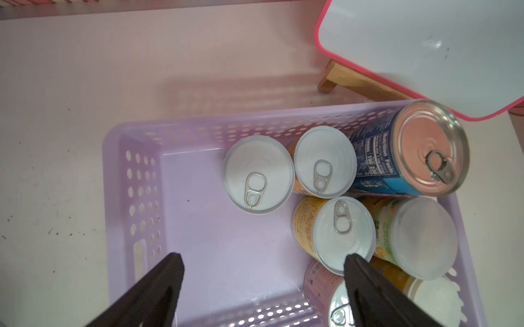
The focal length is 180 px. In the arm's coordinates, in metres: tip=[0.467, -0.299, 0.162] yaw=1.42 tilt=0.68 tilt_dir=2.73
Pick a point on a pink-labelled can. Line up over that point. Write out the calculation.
Pink-labelled can: pixel (321, 285)
Going straight down, the gripper lands at: (240, 224)
Offset right in the image ≈ 0.090 m
Offset up in the image ≈ -0.060 m
Image right, in the arm's axes = (cos(yaw), sin(yaw)) = (cos(1.42), sin(1.42)) = (0.150, 0.989)
Image up, in the arm's axes = (-sin(yaw), cos(yaw)) = (-0.989, 0.150)
Move = offset right × image right + offset up × image up = 0.090 × (0.150, 0.989) + (-0.060) × (-0.989, 0.150) = (0.073, 0.080) m
New position = tip + move = (0.467, -0.299) + (0.073, 0.080) = (0.540, -0.219) m
Length of the move = √(0.073² + 0.080²) = 0.108 m
Lined up before moving (within 0.02 m)? 0.108 ≥ 0.02, so no
